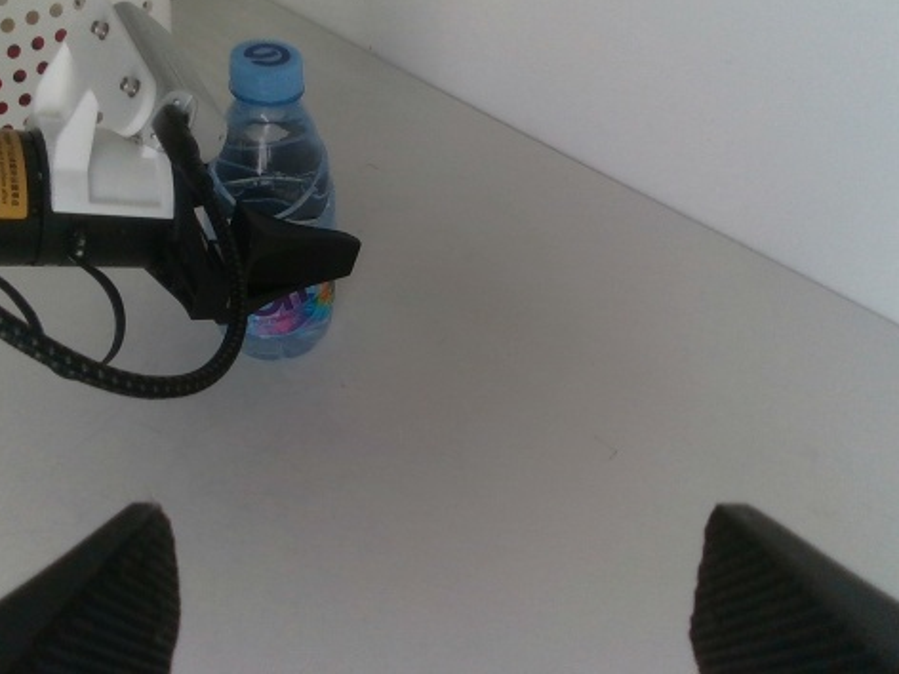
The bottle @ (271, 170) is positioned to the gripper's left.
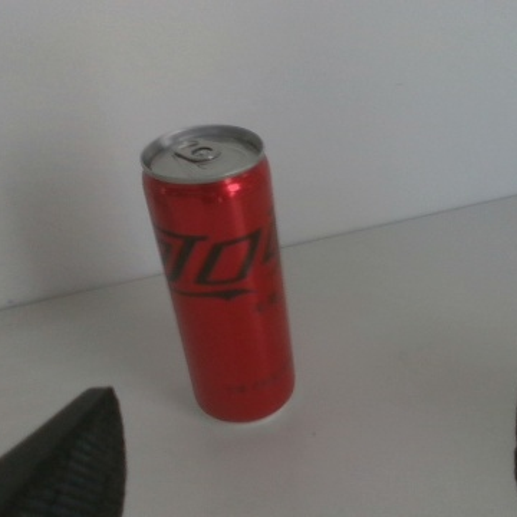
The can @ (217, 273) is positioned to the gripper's left.
